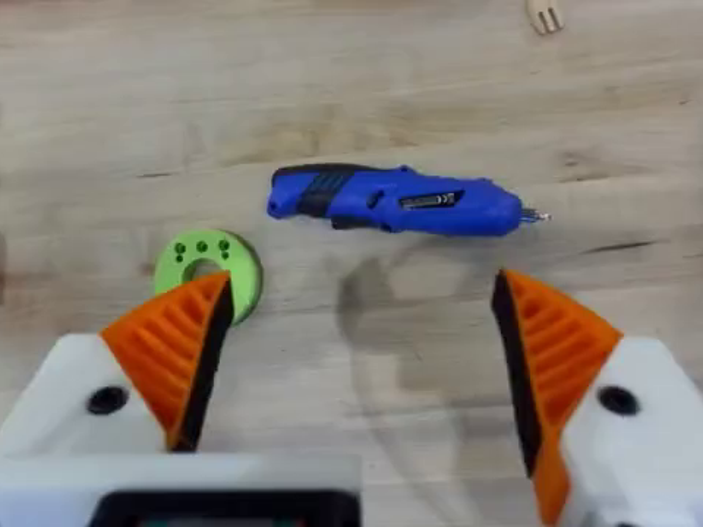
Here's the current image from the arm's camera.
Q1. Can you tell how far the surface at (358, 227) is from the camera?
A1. 431 millimeters

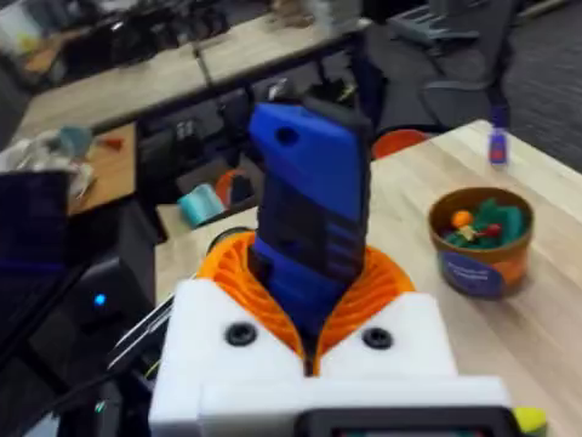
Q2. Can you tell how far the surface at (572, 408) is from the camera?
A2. 488 millimeters

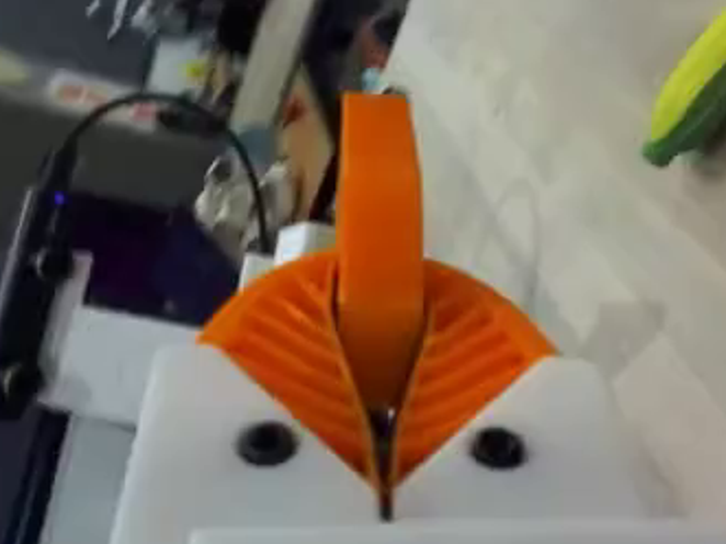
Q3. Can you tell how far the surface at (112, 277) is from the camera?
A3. 2070 millimeters

